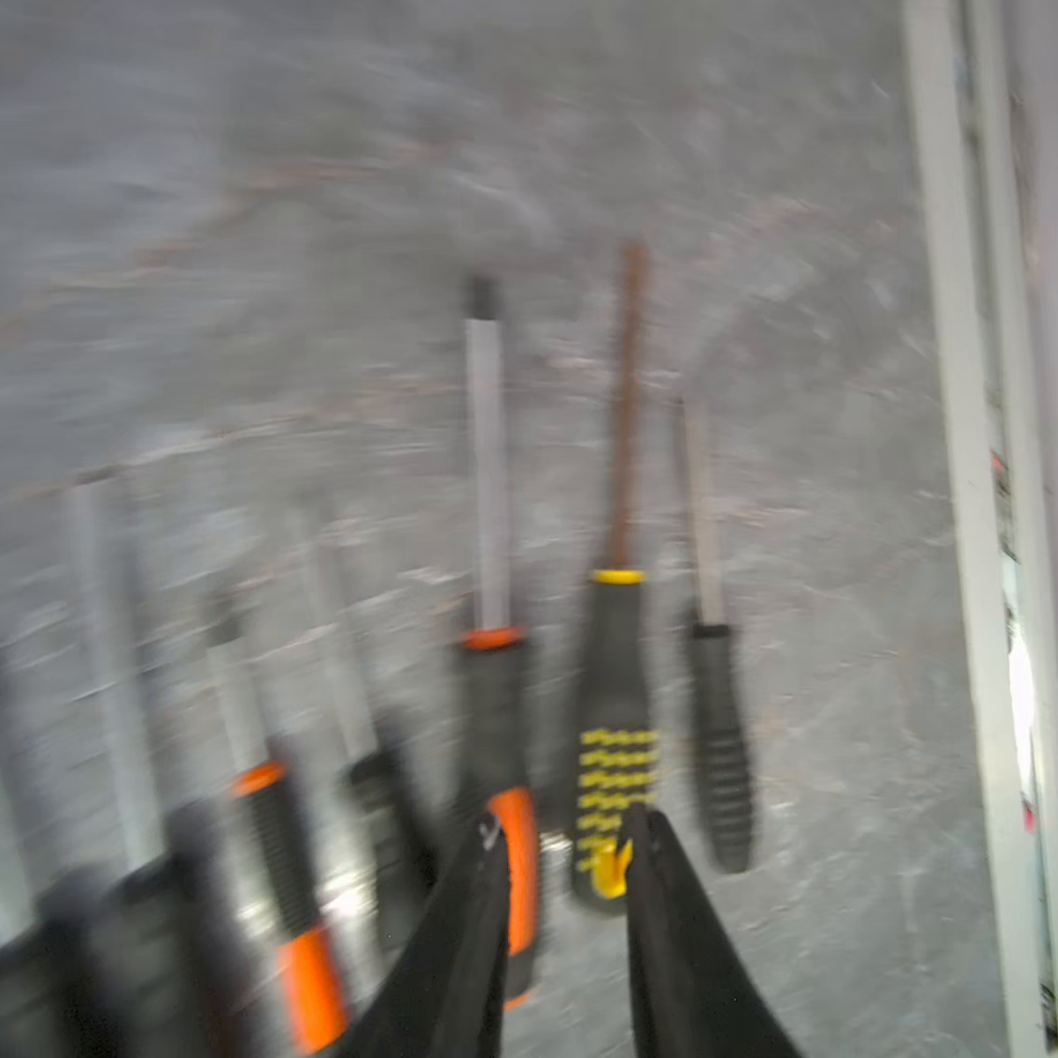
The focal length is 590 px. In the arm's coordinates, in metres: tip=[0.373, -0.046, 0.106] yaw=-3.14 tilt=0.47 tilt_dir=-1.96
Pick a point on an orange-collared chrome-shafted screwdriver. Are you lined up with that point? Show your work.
Orange-collared chrome-shafted screwdriver: at (491, 659)
Where the gripper would land: (514, 700)
Error right in the image ~ -0.006 m
Error up in the image ~ 0.011 m
Image right, in the arm's axes = (cos(yaw), sin(yaw)) = (cos(-3.14), sin(-3.14)) = (-1.000, -0.002)
Image up, in the arm's axes = (-sin(yaw), cos(yaw)) = (0.002, -1.000)
Move = error right * image right + error up * image up = -0.006 * (-1.000, -0.002) + 0.011 * (0.002, -1.000) = (0.006, -0.011) m
Goal = tip + move = (0.373, -0.046) + (0.006, -0.011) = (0.379, -0.057) m
Length of the move = sqrt(0.006**2 + (-0.011)**2) = 0.013 m
Lined up (within 0.02 m)? 0.013 < 0.02, so yes
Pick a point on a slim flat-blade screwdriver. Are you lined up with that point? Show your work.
Slim flat-blade screwdriver: at (714, 721)
Where the gripper would land: (514, 700)
Error right in the image ~ 0.067 m
Error up in the image ~ -0.014 m
Image right, in the arm's axes = (cos(yaw), sin(yaw)) = (cos(-3.14), sin(-3.14)) = (-1.000, -0.002)
Image up, in the arm's axes = (-sin(yaw), cos(yaw)) = (0.002, -1.000)
Move = error right * image right + error up * image up = 0.067 * (-1.000, -0.002) + (-0.014) * (0.002, -1.000) = (-0.067, 0.014) m
Goal = tip + move = (0.373, -0.046) + (-0.067, 0.014) = (0.306, -0.032) m
Length of the move = sqrt((-0.067)**2 + 0.014**2) = 0.068 m
Lined up (within 0.02 m)? 0.068 >= 0.02, so no
